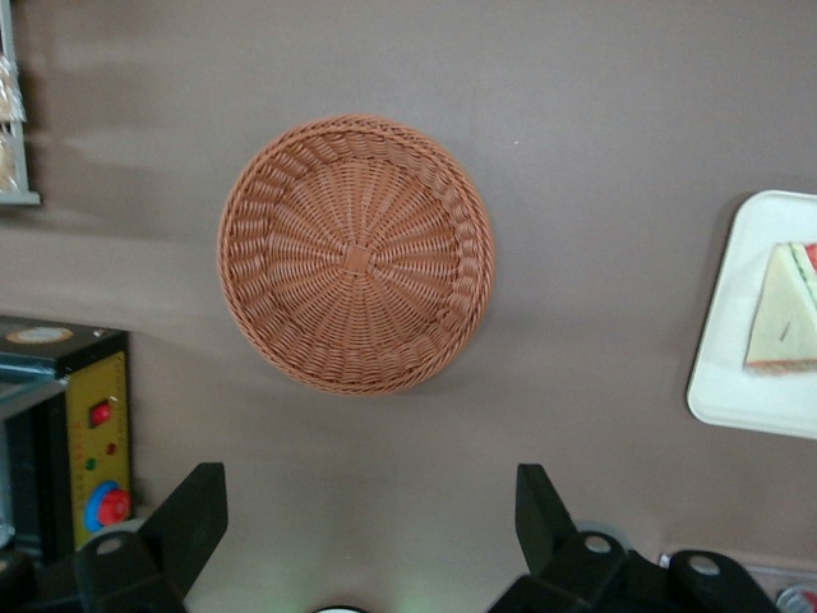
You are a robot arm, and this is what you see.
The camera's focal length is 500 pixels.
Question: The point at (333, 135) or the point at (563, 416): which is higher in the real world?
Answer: the point at (333, 135)

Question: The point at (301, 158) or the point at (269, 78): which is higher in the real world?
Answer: the point at (301, 158)

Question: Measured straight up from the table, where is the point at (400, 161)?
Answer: ~1.9 centimeters

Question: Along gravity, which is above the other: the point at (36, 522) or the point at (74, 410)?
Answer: the point at (36, 522)

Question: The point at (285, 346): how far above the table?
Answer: ~3.5 centimeters

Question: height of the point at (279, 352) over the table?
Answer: ~4.5 centimeters

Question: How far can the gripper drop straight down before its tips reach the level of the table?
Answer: ~41.9 centimeters

